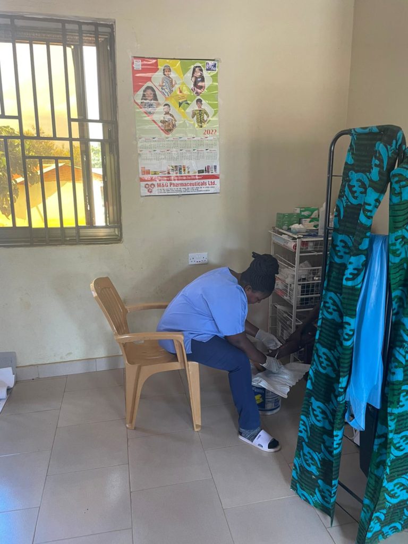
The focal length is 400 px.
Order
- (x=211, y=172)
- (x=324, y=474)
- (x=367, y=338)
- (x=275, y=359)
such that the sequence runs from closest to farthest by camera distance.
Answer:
(x=367, y=338), (x=324, y=474), (x=275, y=359), (x=211, y=172)

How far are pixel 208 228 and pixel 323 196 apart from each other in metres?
0.82

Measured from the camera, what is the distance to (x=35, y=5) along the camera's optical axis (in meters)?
2.13

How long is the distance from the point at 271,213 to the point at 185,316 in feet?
3.47

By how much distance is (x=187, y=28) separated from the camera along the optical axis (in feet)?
7.54

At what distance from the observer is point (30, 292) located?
2.46m

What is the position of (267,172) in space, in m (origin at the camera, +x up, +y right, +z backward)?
(0.65, 0.42, -2.59)

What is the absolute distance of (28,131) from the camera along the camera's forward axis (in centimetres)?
227

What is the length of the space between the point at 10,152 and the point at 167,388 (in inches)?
66.0

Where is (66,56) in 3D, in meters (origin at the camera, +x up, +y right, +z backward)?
(1.22, -0.78, -2.23)

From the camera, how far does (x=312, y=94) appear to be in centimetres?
253

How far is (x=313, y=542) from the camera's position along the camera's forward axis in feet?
4.70

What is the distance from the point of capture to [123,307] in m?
2.24

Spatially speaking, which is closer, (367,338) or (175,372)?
(367,338)

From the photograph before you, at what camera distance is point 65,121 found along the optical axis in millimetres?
2299

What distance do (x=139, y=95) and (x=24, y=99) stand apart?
0.65 m

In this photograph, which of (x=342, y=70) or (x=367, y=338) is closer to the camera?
(x=367, y=338)

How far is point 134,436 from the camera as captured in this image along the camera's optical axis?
2.01 m

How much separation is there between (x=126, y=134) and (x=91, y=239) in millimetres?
678

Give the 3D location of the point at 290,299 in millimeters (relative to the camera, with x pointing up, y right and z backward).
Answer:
(-163, 517, -2354)

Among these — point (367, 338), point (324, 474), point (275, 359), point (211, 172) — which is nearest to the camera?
point (367, 338)

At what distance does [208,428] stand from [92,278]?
3.83 ft

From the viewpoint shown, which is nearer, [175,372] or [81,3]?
[81,3]
